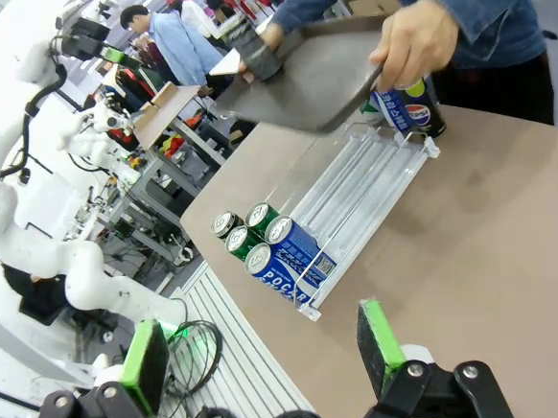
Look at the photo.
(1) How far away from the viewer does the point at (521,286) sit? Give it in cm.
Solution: 36.8 centimetres
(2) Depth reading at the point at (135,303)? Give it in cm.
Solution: 94.7 centimetres
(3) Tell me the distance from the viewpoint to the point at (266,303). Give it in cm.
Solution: 65.6 centimetres
